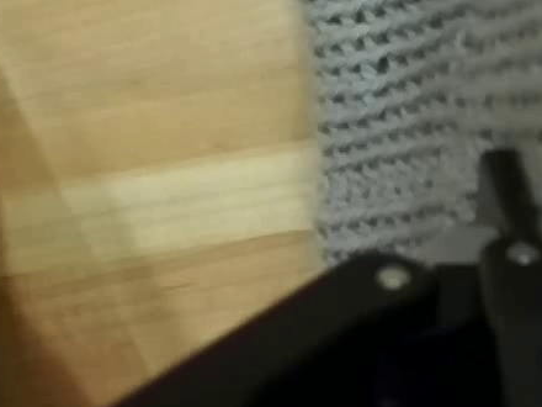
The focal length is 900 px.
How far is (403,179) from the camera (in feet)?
0.796

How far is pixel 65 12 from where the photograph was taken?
260mm

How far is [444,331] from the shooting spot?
0.120m

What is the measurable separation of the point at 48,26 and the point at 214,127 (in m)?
0.055

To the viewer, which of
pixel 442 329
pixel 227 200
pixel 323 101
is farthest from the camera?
pixel 227 200

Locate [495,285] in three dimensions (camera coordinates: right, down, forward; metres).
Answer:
(0.029, 0.011, 0.117)

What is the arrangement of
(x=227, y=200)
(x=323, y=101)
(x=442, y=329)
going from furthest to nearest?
(x=227, y=200)
(x=323, y=101)
(x=442, y=329)

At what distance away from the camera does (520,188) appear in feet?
0.481

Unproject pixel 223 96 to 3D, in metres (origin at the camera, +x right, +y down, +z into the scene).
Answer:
(-0.013, -0.031, 0.261)

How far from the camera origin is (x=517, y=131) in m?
0.155

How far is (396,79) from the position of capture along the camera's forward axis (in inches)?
9.21

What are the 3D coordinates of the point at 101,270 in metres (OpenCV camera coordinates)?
(-0.051, 0.020, 0.286)

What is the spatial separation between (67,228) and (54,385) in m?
0.054

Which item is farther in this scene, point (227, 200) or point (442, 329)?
point (227, 200)

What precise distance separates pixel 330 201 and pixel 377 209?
1.5 centimetres

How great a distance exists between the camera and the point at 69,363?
299 millimetres

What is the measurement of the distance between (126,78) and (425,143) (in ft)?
0.292

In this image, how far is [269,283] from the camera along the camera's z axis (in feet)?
0.917

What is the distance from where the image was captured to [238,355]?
0.105 metres

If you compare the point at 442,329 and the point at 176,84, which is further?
the point at 176,84

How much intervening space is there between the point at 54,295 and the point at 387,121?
120mm
